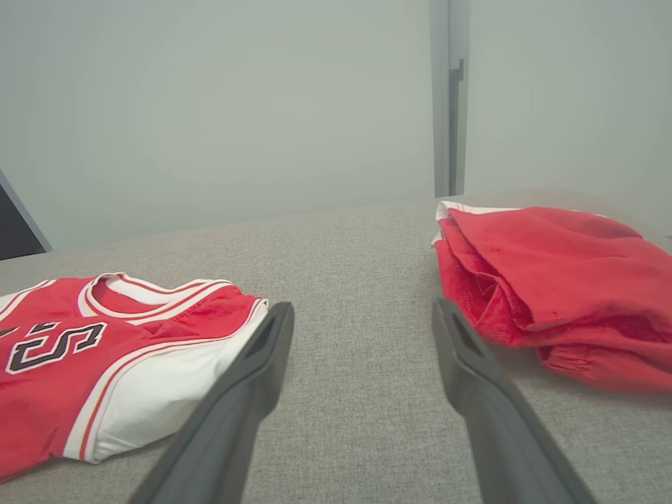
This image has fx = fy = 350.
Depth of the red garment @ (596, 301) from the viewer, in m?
About 0.168 meters.
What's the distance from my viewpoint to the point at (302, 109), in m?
About 0.717 meters.
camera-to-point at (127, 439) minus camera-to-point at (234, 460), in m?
About 0.124 meters.
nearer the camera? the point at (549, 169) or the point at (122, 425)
The point at (122, 425).
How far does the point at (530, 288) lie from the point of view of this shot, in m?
About 0.183 meters.
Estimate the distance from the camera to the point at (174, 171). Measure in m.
About 0.794 meters.
